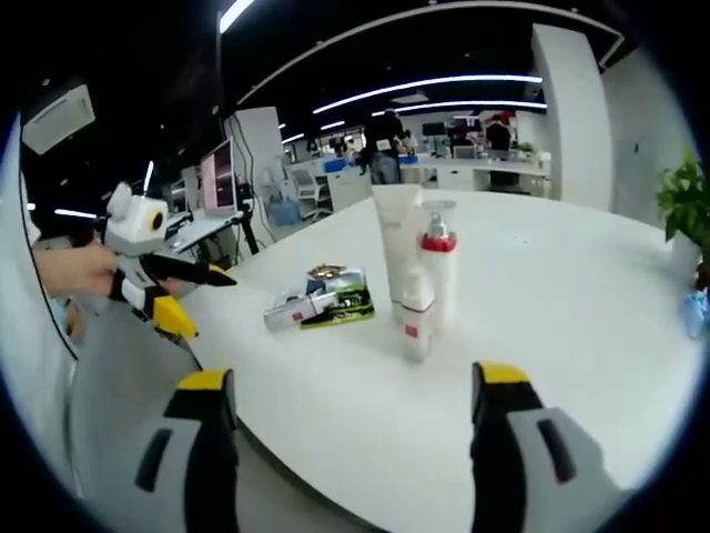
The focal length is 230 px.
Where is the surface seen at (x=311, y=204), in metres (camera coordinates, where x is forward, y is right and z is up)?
(3.553, -0.662, 0.950)

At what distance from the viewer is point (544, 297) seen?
281 mm

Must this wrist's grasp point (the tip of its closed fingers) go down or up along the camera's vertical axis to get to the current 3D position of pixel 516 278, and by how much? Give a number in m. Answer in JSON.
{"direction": "up", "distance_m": 0.032}

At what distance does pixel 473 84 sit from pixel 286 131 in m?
4.633

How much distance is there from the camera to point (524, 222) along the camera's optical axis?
1.826 feet

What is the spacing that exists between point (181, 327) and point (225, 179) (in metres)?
0.626

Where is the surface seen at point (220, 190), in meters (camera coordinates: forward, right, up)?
(0.668, -0.450, 0.253)

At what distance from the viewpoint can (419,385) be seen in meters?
0.220

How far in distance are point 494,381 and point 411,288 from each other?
14.4 cm

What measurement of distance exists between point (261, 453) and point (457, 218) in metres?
0.730

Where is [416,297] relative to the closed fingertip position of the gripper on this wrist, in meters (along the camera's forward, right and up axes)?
(0.084, 0.048, 0.025)

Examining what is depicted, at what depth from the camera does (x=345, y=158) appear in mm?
3389

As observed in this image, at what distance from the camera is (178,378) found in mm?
249

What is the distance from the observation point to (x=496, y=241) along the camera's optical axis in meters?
0.481

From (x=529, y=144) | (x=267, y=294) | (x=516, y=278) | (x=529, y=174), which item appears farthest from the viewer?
(x=529, y=144)

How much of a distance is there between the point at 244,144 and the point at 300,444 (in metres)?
4.421

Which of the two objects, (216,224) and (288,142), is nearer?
(216,224)

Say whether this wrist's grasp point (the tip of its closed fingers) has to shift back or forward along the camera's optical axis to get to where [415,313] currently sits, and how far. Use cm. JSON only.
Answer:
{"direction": "forward", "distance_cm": 8.9}

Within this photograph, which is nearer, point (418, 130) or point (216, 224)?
point (216, 224)

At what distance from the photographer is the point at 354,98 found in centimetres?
423.8

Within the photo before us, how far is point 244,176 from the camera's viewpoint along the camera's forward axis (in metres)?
3.904

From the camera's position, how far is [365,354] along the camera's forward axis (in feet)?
0.908

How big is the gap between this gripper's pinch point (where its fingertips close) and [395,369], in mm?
142

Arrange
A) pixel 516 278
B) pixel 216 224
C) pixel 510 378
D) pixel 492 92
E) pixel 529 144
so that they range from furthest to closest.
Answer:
pixel 492 92, pixel 529 144, pixel 216 224, pixel 516 278, pixel 510 378

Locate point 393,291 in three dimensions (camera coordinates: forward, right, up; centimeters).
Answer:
(30.7, 5.4, -3.5)

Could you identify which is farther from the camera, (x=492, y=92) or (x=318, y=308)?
(x=492, y=92)

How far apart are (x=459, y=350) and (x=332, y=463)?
193mm
